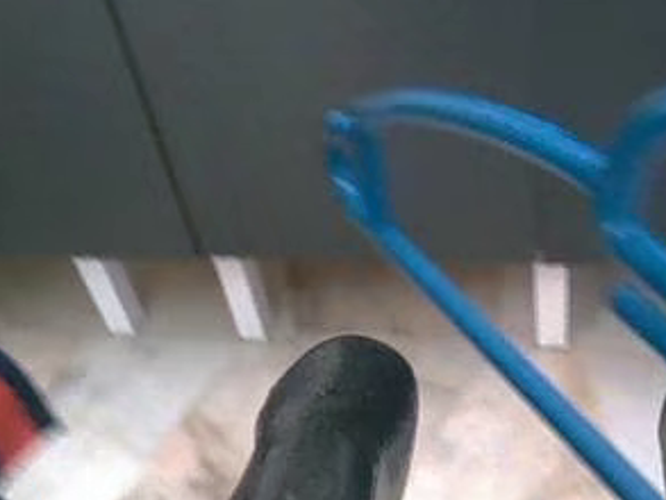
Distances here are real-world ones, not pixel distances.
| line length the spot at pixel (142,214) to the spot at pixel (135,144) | 10.3 cm |
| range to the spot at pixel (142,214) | 111.1 cm |
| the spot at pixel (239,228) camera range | 109.0 cm |
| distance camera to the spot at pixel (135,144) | 103.7 cm |
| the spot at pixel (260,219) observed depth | 107.3 cm |
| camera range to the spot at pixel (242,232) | 109.4 cm |
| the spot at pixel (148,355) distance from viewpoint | 110.3 cm |
